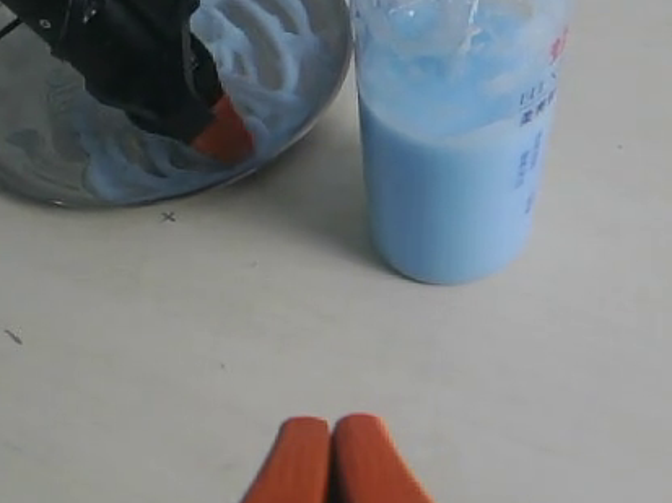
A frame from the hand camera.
Question: How far off is pixel (519,214) from whoever took this picture in cm? Digits only.
Answer: 38.9

Question: How far away from the viewer does the bottle seen at (454,108) sit in cm? Digits only.
Answer: 31.4

Question: Which is nearest the camera out of pixel (28,350) and pixel (396,160)?
Answer: pixel (396,160)

Question: Can you tell how far pixel (589,246) is from the camera in cm? Digits only.
Answer: 42.4

Question: Let me know whether pixel (650,344) is farther from the camera than 19 centimeters.
Answer: Yep.

Question: is pixel (604,253) further away than 20 centimeters from cam
Answer: Yep.

Question: Estimate how far pixel (501,438) lies from the bottle seen at (454,108) in the physical scene. I need it in cm. Digits only.
Answer: 15.5

Question: Compute the depth of pixel (501,438) in camera coordinates. I need it in cm. Digits only.
Answer: 37.0

